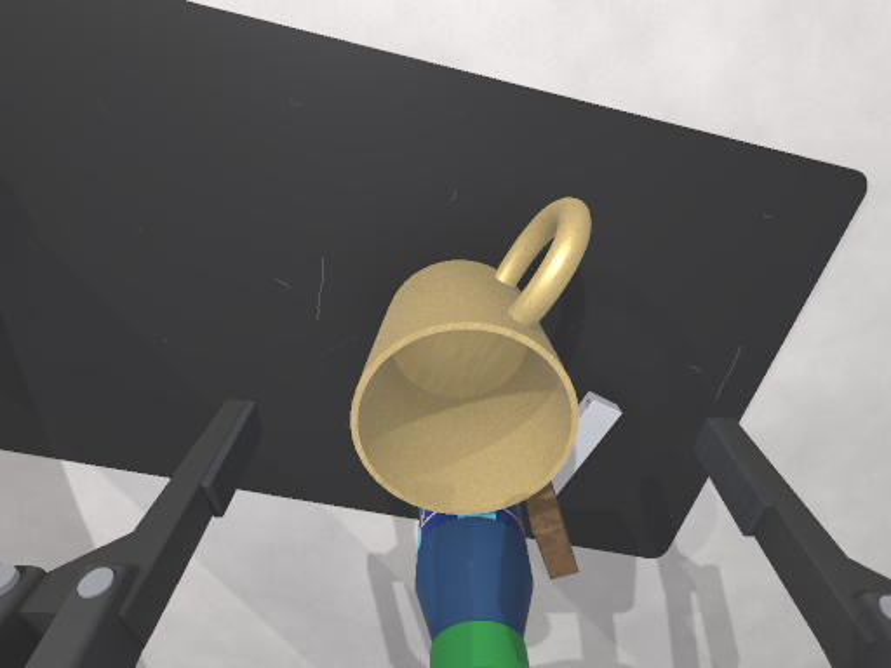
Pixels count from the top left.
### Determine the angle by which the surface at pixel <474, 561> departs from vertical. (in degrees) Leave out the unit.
19

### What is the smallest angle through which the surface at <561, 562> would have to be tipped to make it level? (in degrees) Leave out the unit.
0

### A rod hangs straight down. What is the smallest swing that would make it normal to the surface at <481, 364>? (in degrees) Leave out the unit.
0

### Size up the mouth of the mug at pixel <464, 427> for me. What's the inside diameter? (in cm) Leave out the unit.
6.7

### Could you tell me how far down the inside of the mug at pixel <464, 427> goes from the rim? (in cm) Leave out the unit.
7.1

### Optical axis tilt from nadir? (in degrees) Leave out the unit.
23

